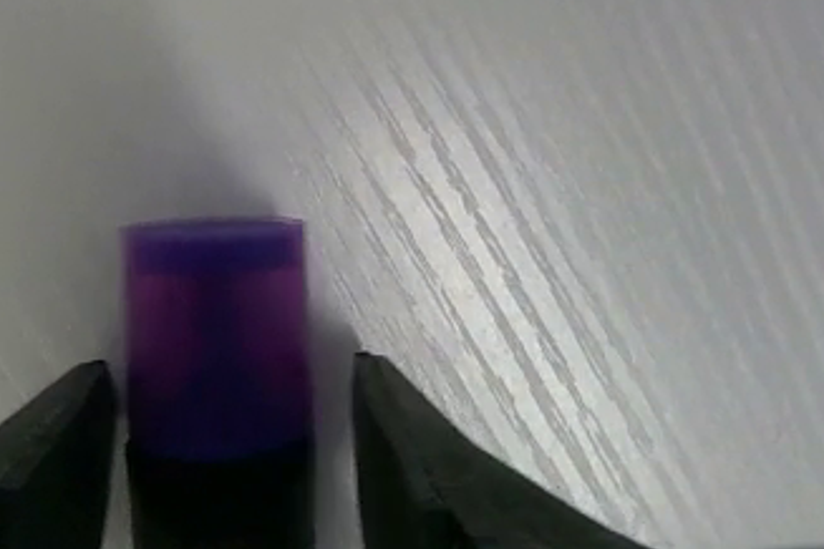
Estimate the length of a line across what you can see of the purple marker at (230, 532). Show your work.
Physical span ≈ 2.4 cm
Endpoints: (138, 535), (312, 531)
Apparent span = sqrt((312 - 138)^2 + (535 - 531)^2) = 174 px
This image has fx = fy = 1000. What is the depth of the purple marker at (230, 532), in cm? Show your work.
Distance = focal length * physical span / apparent span = 1000 * 2.4 / 174 = 13.8 cm
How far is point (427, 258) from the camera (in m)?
0.15
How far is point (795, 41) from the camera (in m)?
0.15
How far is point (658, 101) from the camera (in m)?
0.15
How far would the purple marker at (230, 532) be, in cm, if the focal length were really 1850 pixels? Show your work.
Distance = focal length * physical span / apparent span = 1850 * 2.4 / 174 = 25.5 cm
